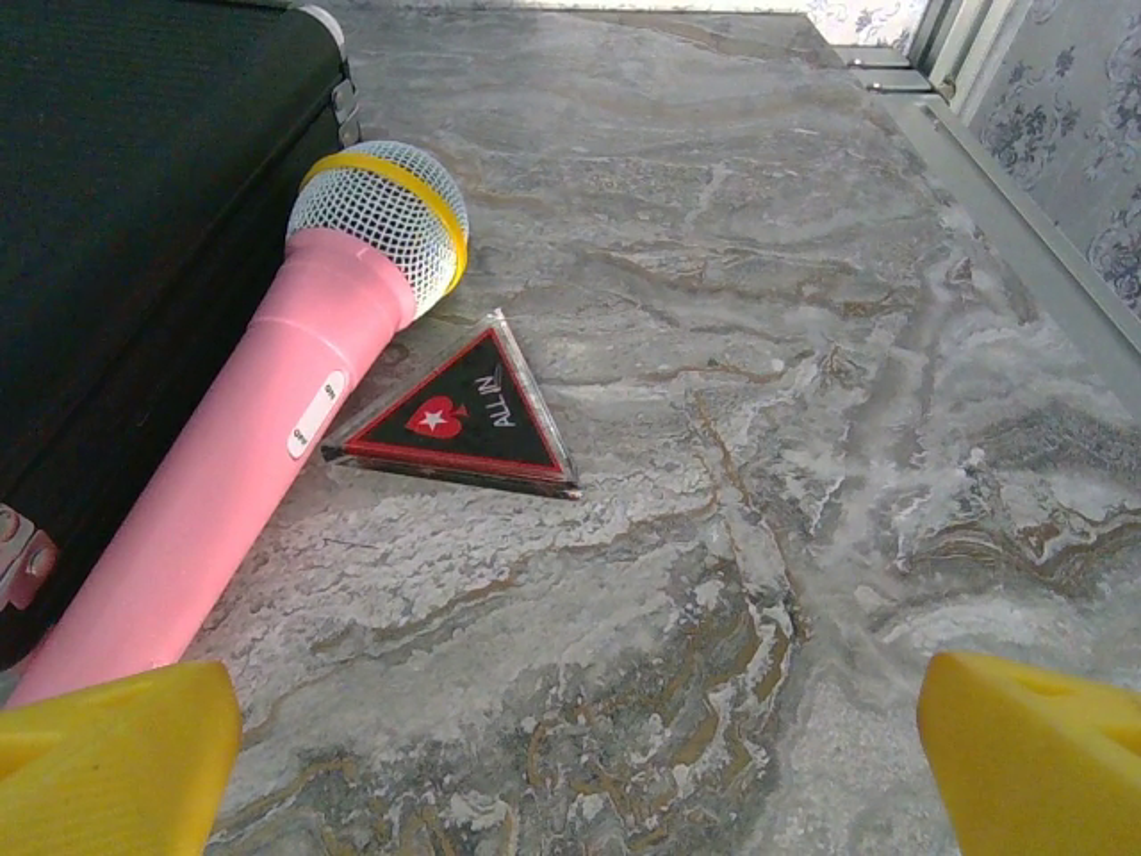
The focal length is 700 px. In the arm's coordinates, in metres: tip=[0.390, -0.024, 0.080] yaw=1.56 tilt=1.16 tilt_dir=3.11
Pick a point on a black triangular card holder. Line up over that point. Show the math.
Black triangular card holder: at (455, 419)
Spot straight below the gripper: (564, 807)
Offset right in the picture ≈ -0.031 m
Offset up in the picture ≈ 0.095 m
Picture right, in the arm's axes = (cos(yaw), sin(yaw)) = (cos(1.56), sin(1.56)) = (0.011, 1.000)
Picture up, in the arm's axes = (-sin(yaw), cos(yaw)) = (-1.000, 0.011)
Move = offset right × picture right + offset up × picture up = -0.031 × (0.011, 1.000) + 0.095 × (-1.000, 0.011) = (-0.095, -0.030) m
Target = tip + move = (0.390, -0.024) + (-0.095, -0.030) = (0.295, -0.054) m
Length of the move = √((-0.095)² + (-0.030)²) = 0.100 m
Lined up before moving (within 0.02 m)? 0.100 ≥ 0.02, so no
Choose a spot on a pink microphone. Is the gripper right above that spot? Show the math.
Pink microphone: at (252, 448)
Spot straight below the gripper: (564, 807)
Offset right in the picture ≈ -0.073 m
Offset up in the picture ≈ 0.067 m
Picture right, in the arm's axes = (cos(yaw), sin(yaw)) = (cos(1.56), sin(1.56)) = (0.011, 1.000)
Picture up, in the arm's axes = (-sin(yaw), cos(yaw)) = (-1.000, 0.011)
Move = offset right × picture right + offset up × picture up = -0.073 × (0.011, 1.000) + 0.067 × (-1.000, 0.011) = (-0.068, -0.072) m
Target = tip + move = (0.390, -0.024) + (-0.068, -0.072) = (0.322, -0.096) m
Length of the move = √((-0.068)² + (-0.072)²) = 0.099 m
Lined up (within 0.02 m)? 0.099 ≥ 0.02, so no
